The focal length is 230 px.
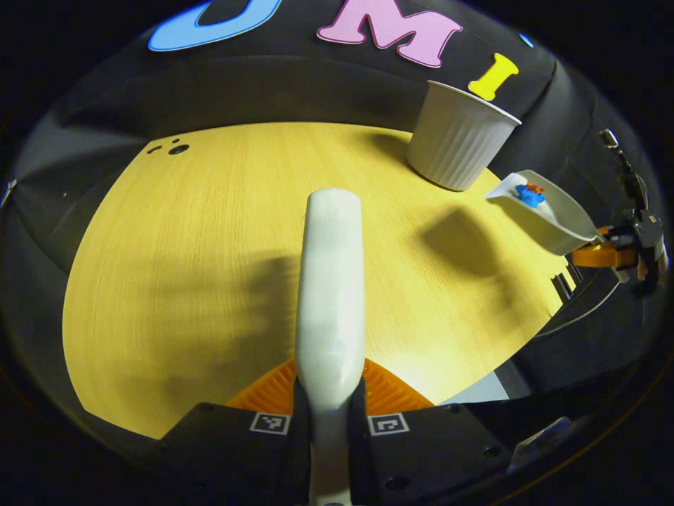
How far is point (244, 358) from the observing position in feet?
0.58

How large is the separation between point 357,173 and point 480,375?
0.42 meters

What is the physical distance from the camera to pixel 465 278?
287 millimetres

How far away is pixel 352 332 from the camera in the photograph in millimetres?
108

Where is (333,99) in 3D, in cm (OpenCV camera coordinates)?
(-0.4, -47.3, 47.6)

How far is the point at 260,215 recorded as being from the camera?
0.958ft

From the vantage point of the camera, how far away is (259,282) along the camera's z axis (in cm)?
23.2

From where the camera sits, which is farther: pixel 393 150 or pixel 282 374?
pixel 393 150

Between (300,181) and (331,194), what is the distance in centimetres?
23.1

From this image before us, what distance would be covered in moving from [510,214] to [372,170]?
0.38 metres

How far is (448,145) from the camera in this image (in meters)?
0.34

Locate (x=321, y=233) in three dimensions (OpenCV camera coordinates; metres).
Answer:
(-0.009, -0.013, 0.134)

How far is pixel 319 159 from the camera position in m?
0.41

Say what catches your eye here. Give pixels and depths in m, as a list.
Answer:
- broom (330,280): 0.119 m

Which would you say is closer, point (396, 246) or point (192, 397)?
point (192, 397)

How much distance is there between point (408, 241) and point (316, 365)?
25.3cm

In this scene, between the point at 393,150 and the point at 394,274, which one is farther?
the point at 393,150

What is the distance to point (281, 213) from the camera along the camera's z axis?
0.30 metres
